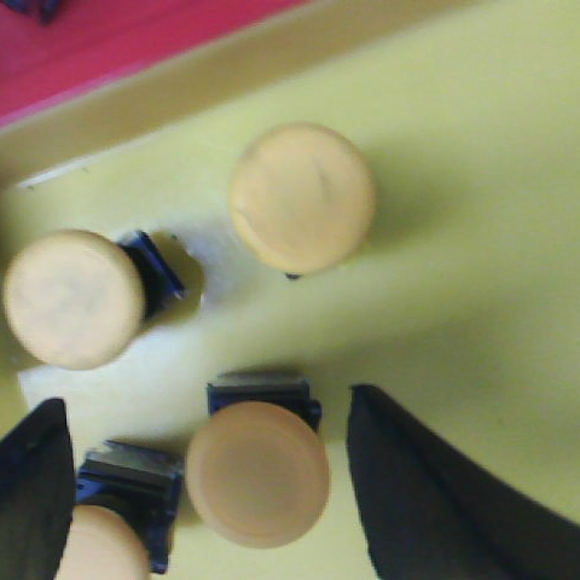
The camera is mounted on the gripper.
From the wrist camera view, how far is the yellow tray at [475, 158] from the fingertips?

16.1 centimetres.

